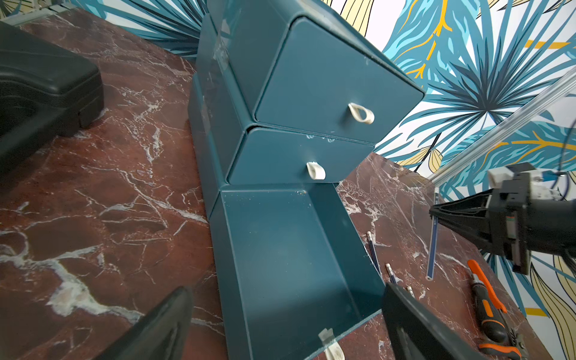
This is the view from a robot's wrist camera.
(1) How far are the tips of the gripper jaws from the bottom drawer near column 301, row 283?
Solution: approx. 184 millimetres
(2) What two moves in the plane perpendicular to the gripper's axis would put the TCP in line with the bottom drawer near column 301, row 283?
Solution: right 17 millimetres; down 143 millimetres
